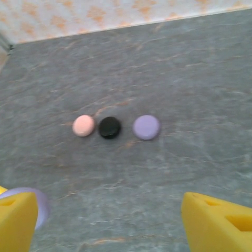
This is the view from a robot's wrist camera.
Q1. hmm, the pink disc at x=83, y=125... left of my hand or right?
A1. left

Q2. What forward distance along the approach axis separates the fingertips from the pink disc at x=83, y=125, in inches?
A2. 13.1 inches

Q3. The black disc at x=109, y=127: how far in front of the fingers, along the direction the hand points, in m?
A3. 0.304 metres

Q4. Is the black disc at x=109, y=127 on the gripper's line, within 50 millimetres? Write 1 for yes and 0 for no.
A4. 0

